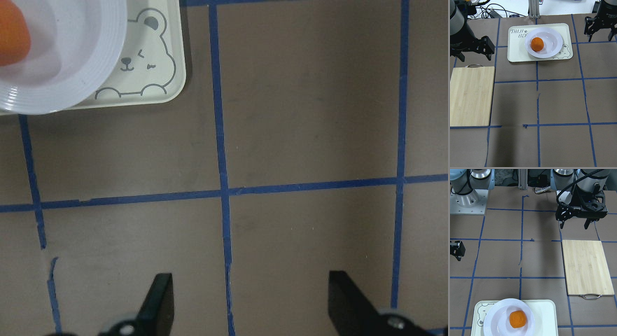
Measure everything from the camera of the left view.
gripper-frame offset to the orange near (11, 34) - left 24.7 cm, up 18.6 cm, forward 20.9 cm
